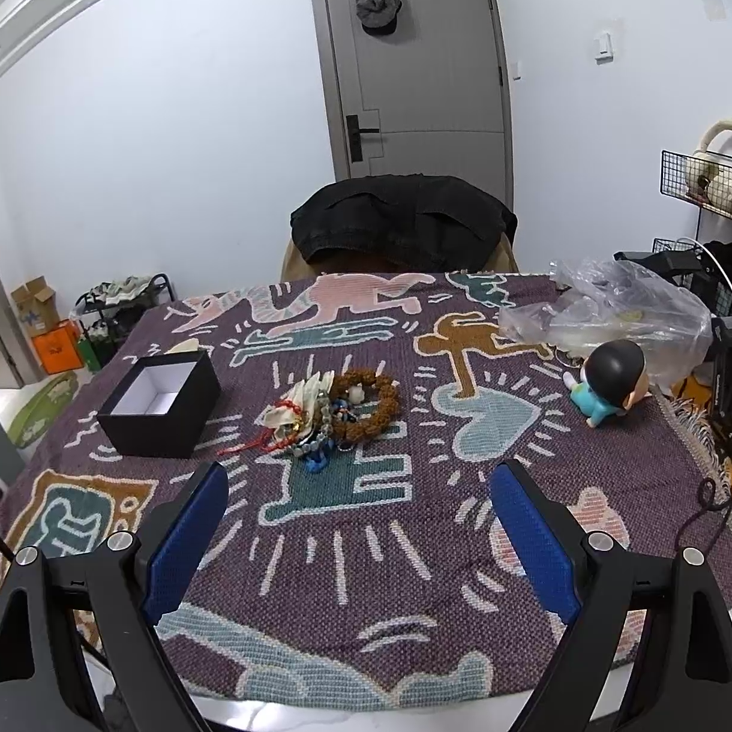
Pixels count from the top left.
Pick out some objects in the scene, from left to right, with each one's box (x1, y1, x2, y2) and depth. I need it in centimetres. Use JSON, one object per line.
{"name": "orange box", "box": [32, 325, 83, 374], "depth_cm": 199.0}
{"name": "cardboard box", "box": [97, 350, 221, 458], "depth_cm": 41.8}
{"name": "pile of jewelry", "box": [220, 370, 398, 473], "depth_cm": 33.9}
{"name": "black jacket", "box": [291, 175, 517, 272], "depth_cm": 74.5}
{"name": "brown beaded bracelet", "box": [330, 369, 399, 443], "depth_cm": 33.7}
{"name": "clear plastic bag", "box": [499, 259, 712, 391], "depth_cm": 38.2}
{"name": "cartoon boy figurine", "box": [563, 340, 649, 428], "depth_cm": 27.3}

